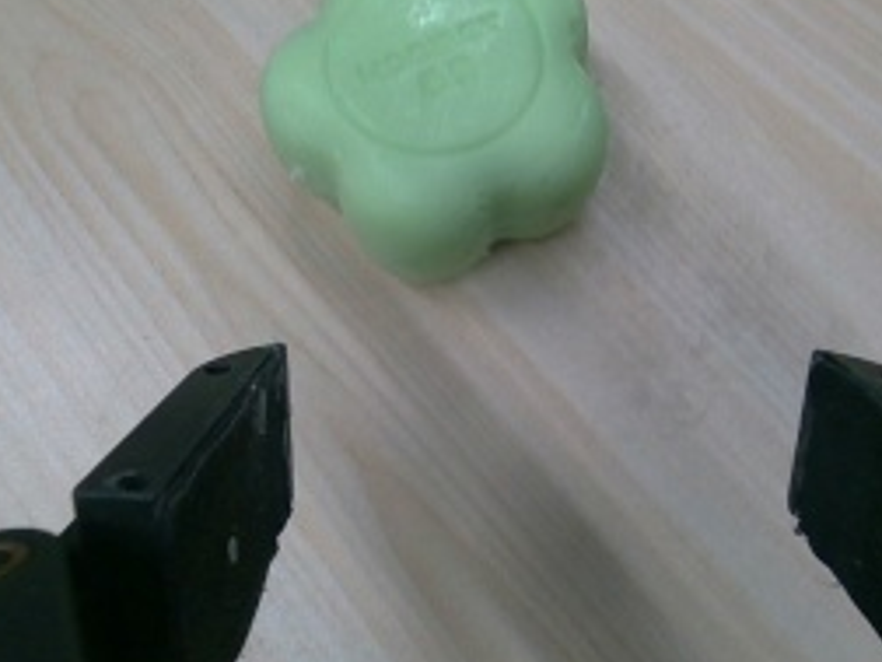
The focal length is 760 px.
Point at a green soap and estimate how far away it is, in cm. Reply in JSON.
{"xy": [435, 120], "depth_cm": 13.1}
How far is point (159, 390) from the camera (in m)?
0.16
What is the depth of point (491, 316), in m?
0.16
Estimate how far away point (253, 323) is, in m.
0.16
